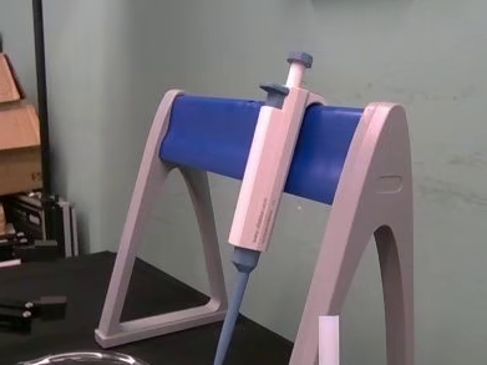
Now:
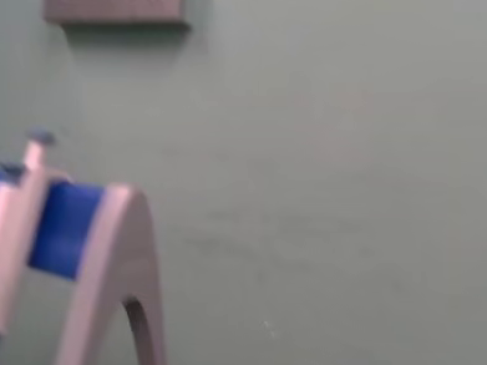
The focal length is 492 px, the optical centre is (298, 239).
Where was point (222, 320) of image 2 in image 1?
[456, 274]
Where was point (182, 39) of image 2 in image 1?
out of view
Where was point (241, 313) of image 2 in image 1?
[478, 267]
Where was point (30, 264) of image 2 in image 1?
[286, 191]
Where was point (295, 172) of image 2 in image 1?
out of view
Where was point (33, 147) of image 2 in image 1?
[293, 69]
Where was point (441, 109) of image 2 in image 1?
out of view
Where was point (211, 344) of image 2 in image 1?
[442, 298]
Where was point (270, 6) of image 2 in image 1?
out of view
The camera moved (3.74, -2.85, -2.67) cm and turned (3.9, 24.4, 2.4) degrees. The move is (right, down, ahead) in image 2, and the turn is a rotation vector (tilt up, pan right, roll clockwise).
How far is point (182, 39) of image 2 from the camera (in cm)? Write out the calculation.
Match in image 1: out of view, so can't triangulate
Estimated depth ≈ 74.6 cm
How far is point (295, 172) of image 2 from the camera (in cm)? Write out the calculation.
Match in image 1: out of view, so can't triangulate
Estimated depth ≈ 70.4 cm
